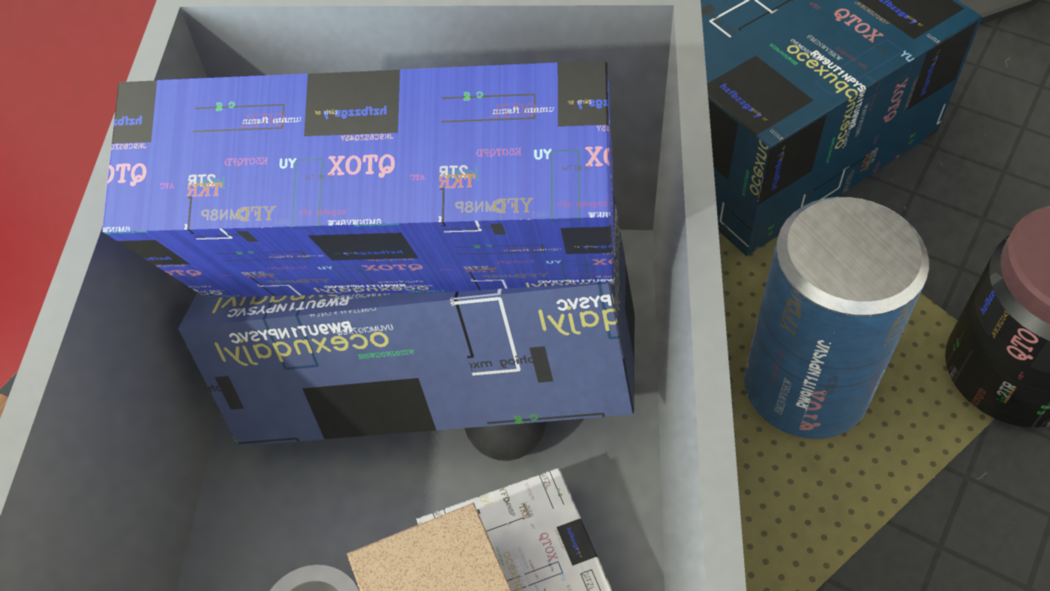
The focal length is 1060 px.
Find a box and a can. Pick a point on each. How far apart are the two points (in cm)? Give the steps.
Box: at (368, 180), depth ≈ 37.5 cm
Can: at (832, 314), depth ≈ 45.6 cm
Gap in the image plane ≈ 19.4 cm
Depth gap = 45.6 − 37.5 = 8.1 cm
Distance = √(gap in the image plane² + depth gap²) = √(19.4² + 8.1²) = 21.0 cm
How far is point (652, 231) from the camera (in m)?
0.628
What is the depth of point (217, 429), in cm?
56.3
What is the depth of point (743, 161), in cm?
56.9
